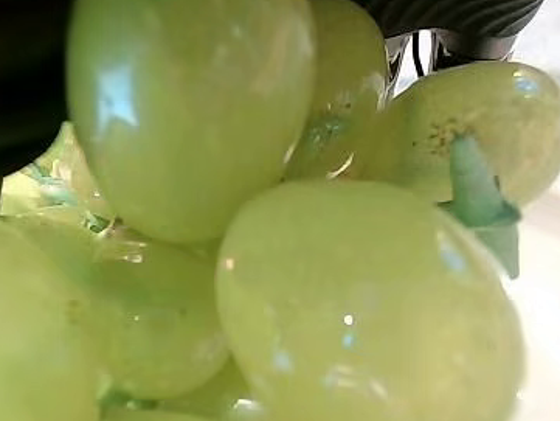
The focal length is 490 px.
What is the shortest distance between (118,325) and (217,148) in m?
0.024

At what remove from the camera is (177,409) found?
6.3cm

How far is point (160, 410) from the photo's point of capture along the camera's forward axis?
0.062m

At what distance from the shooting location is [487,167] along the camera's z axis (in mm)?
79

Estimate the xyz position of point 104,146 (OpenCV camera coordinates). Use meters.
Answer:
(-0.017, -0.006, 0.052)

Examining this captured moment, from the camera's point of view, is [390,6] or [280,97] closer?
[280,97]

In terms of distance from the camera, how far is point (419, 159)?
0.262 feet

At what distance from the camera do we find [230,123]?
5.1cm

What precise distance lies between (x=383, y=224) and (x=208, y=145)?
20 millimetres

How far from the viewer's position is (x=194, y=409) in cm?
6.2

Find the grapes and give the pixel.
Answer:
(307, 322)

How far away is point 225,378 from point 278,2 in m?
0.043

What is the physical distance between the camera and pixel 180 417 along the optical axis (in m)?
0.062

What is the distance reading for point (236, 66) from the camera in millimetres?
49

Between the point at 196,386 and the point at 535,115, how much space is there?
2.71 inches

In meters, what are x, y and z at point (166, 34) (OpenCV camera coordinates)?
(-0.010, -0.015, 0.047)

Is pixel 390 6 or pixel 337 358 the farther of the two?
pixel 390 6
